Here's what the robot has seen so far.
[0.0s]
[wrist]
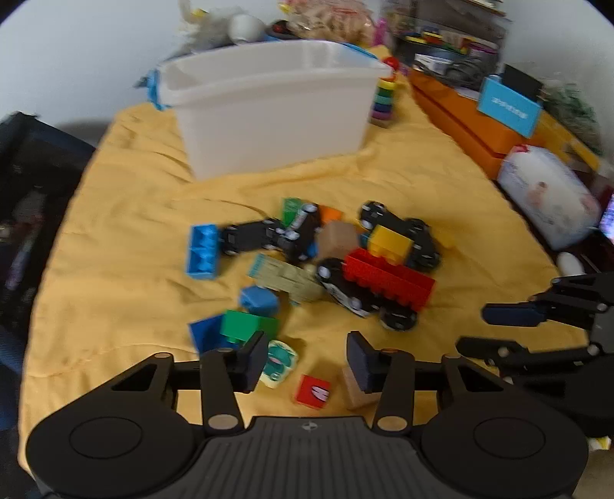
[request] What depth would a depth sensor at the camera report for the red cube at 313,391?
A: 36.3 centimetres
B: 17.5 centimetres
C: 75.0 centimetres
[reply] B: 17.5 centimetres
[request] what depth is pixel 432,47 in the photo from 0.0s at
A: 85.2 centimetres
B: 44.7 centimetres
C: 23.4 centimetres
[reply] B: 44.7 centimetres
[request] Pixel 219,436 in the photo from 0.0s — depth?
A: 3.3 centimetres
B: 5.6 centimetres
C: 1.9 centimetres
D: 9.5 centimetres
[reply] B: 5.6 centimetres
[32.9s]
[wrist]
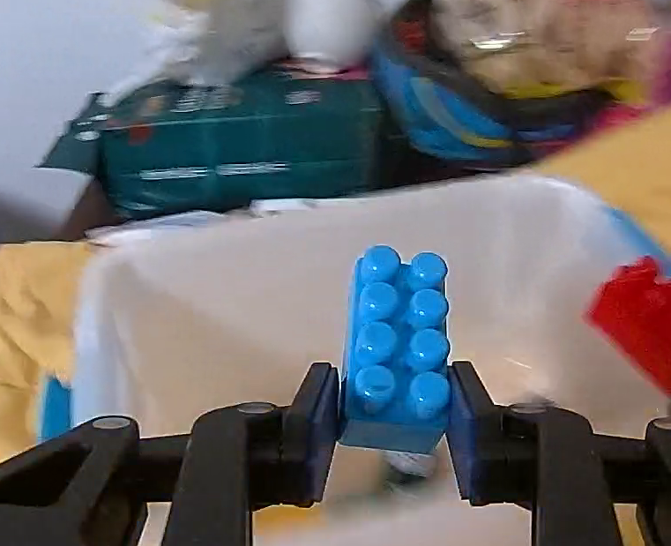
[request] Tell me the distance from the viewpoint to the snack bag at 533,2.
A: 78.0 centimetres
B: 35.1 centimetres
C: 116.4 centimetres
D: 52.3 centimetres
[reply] D: 52.3 centimetres
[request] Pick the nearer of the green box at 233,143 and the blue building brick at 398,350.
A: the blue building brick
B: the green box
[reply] A: the blue building brick
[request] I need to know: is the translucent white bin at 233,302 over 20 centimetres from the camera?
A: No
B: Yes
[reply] B: Yes
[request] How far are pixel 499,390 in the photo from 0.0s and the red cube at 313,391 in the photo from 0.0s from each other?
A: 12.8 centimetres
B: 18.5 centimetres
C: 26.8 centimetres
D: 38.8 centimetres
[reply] A: 12.8 centimetres
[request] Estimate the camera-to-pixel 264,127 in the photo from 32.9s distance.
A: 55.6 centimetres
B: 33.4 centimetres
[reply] A: 55.6 centimetres
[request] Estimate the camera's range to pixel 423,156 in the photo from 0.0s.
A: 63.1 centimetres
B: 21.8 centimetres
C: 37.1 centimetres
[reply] C: 37.1 centimetres
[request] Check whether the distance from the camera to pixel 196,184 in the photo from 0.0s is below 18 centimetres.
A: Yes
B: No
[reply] B: No
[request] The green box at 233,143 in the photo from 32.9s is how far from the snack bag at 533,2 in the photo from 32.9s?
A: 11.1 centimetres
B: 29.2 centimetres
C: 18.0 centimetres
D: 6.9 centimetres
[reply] B: 29.2 centimetres
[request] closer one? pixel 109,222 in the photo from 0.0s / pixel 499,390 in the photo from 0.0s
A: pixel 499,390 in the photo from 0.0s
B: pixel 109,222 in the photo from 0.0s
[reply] A: pixel 499,390 in the photo from 0.0s
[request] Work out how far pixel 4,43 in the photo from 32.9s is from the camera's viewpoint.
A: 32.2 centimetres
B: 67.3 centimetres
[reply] B: 67.3 centimetres
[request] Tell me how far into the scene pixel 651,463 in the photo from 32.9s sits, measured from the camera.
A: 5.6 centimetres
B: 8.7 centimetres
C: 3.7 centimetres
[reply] B: 8.7 centimetres
